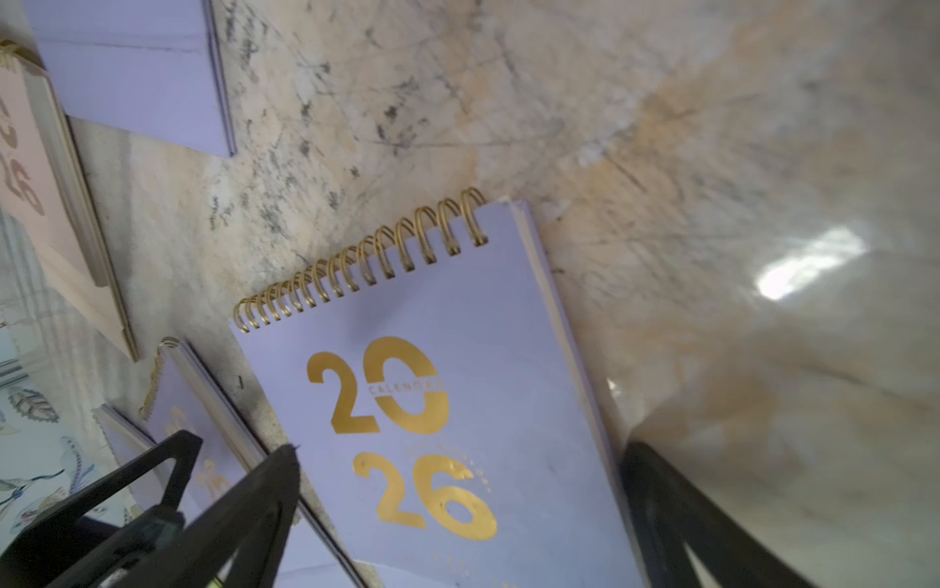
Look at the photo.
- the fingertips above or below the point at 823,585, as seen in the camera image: above
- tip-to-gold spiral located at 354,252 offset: 4 cm left, 5 cm up, 4 cm forward
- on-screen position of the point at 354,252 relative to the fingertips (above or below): above
